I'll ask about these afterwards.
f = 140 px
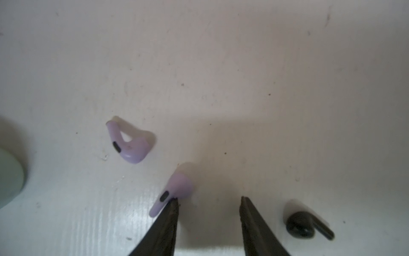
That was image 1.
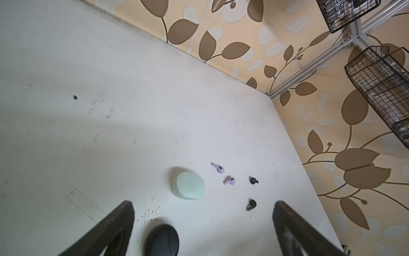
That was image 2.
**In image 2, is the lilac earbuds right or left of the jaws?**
right

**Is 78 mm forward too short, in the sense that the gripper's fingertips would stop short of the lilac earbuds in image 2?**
Yes

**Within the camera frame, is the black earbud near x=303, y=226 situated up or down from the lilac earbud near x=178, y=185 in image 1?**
down

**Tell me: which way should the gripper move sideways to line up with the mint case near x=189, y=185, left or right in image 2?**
left

